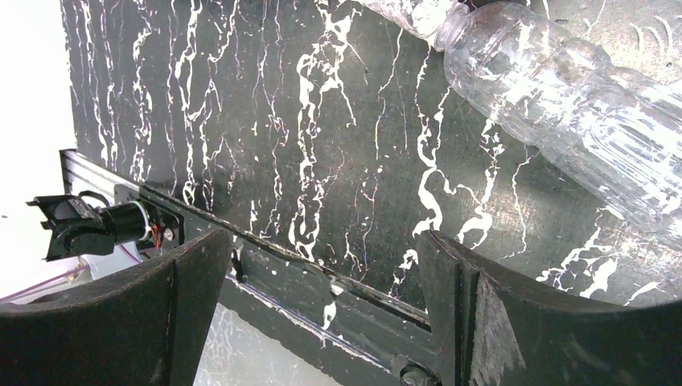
<question>How far off is the spot at x=642, y=198 from whoever took this picture? Tell me briefly.</question>
<answer>I'd estimate 7.0 inches.</answer>
<question>distance from camera to the spot at x=5, y=104? Tell me briefly.</question>
<answer>Around 24.8 inches.</answer>
<question>Checking: how far is the spot at x=65, y=208 from my camera right now? Tell me briefly.</question>
<answer>The spot at x=65, y=208 sits about 18.1 inches away.</answer>
<question>Compare the depth of the spot at x=643, y=47 and the spot at x=388, y=366. Which is farther? Tell me briefly.</question>
<answer>It would be the spot at x=388, y=366.</answer>
<question>Check whether the distance from the camera to the spot at x=458, y=137 is below 20 inches.</question>
<answer>yes</answer>
